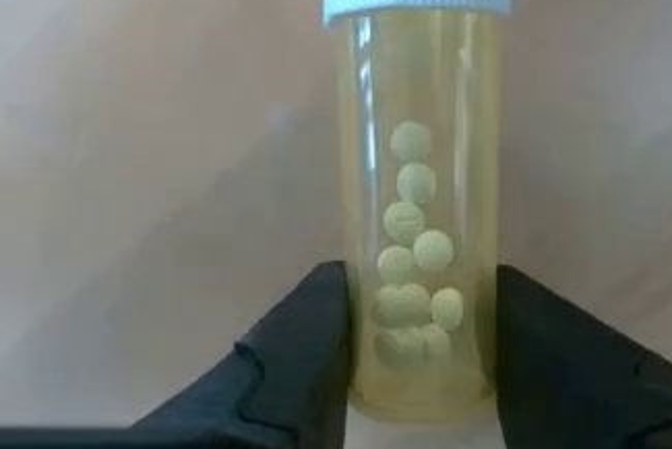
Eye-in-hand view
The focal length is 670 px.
> my fingertips and the yellow medicine bottle at pixel (416, 114): how far apart? In inches, please. Return JSON.
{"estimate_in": 1.3}
